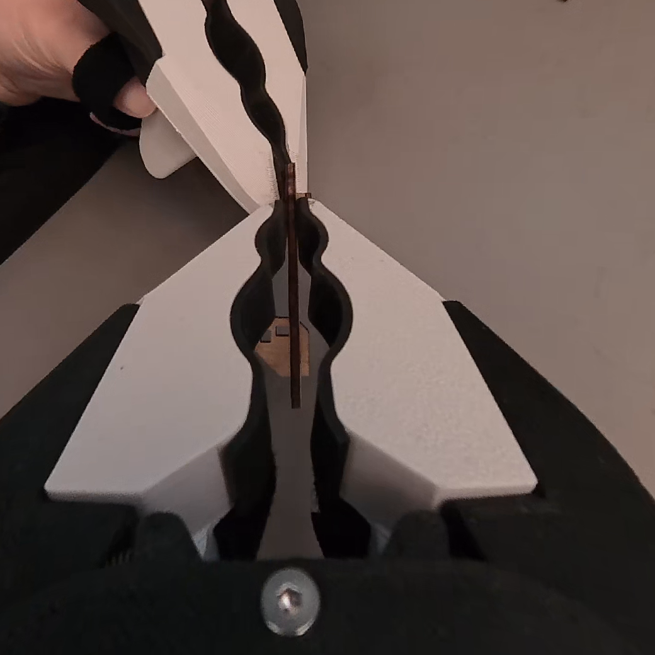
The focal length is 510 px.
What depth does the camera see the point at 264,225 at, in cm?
approximately 11.6 centimetres

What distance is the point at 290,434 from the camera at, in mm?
approximately 183 millimetres

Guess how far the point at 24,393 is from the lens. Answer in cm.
approximately 23.5 centimetres

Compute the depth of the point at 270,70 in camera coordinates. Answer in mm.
approximately 168 millimetres

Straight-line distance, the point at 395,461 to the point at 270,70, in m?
approximately 0.149 metres

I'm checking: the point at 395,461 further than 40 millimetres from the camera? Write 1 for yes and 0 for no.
1

